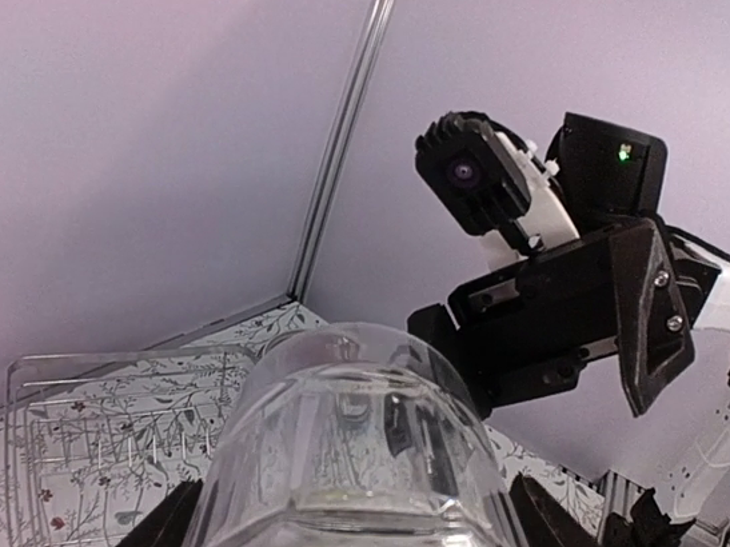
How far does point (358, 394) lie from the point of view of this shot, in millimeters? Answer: 98
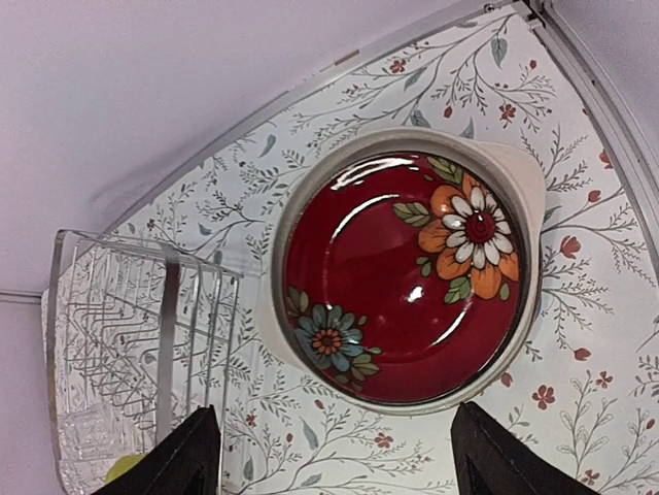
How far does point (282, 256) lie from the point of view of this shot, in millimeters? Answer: 249
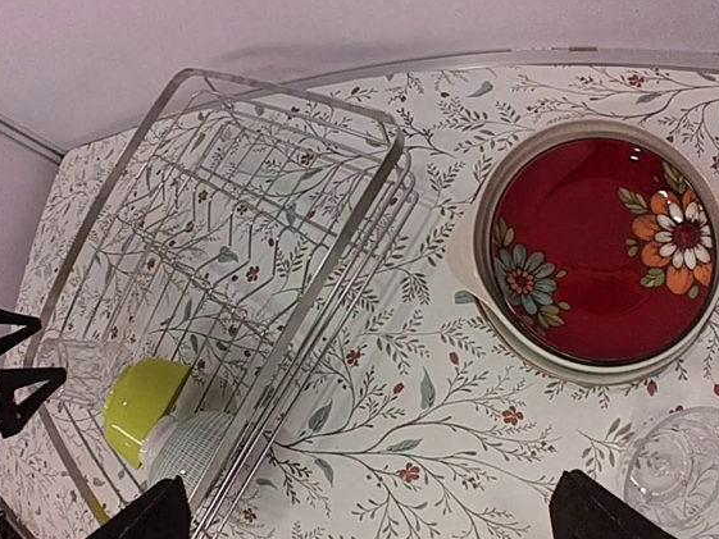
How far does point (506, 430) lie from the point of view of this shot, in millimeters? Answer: 293
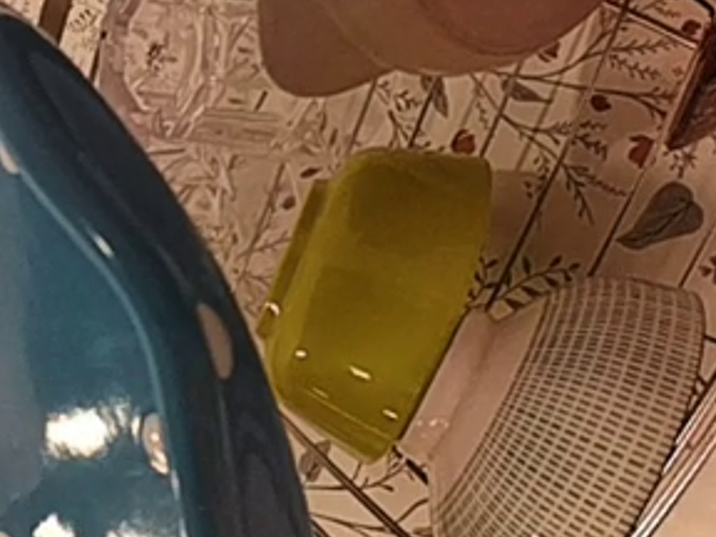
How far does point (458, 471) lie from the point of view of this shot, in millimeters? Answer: 219
